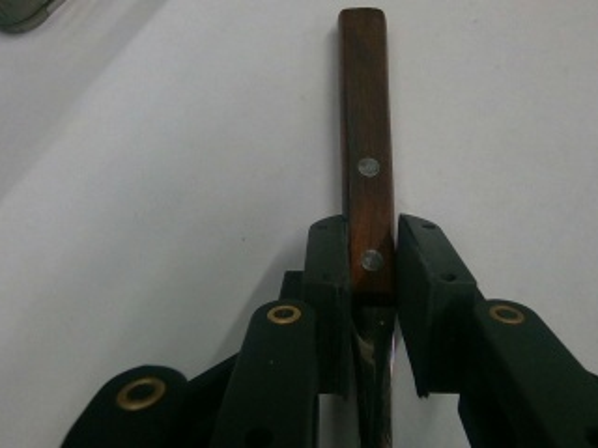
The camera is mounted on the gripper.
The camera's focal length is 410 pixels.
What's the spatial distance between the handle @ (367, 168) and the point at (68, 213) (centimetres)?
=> 8.6 centimetres.
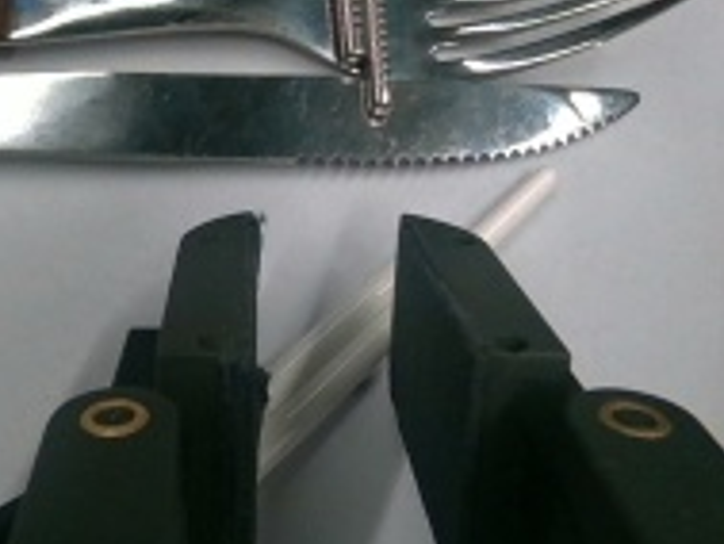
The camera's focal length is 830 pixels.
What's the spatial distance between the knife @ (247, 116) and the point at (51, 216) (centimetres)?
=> 3.2 centimetres.
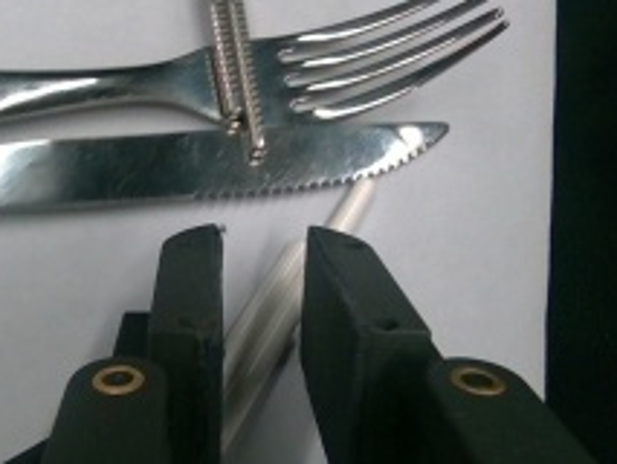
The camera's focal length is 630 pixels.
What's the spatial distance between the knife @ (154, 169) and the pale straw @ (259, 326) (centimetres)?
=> 3.8 centimetres.
